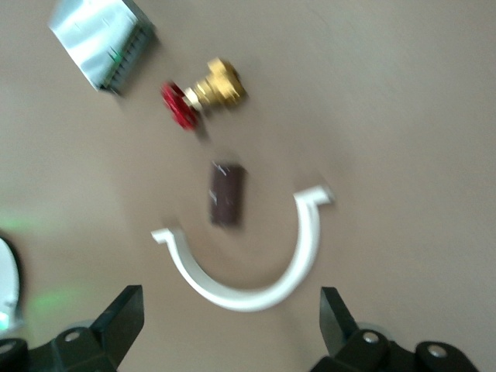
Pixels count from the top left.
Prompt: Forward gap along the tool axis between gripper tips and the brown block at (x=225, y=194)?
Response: 0.129 metres.

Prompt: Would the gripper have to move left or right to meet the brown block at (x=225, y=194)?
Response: Left.

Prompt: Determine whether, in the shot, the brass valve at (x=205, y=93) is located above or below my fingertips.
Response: Above.

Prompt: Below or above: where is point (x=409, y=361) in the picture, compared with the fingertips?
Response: Below.

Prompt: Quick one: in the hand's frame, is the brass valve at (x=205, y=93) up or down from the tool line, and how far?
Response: Up 0.144 metres.

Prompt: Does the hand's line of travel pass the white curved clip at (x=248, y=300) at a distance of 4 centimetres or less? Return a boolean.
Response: False

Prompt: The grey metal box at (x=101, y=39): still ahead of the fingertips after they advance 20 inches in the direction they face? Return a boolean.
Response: False

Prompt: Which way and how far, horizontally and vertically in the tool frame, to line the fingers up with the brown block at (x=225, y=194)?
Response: Left 0.014 metres; up 0.046 metres.

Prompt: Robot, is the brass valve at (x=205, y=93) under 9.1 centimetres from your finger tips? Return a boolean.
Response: False

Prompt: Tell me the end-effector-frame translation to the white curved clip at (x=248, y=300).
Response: Right 0.008 metres; down 0.053 metres; forward 0.115 metres.

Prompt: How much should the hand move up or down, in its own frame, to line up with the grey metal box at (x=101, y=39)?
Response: Up 0.219 metres.

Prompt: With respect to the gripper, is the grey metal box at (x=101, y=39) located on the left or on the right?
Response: Left.

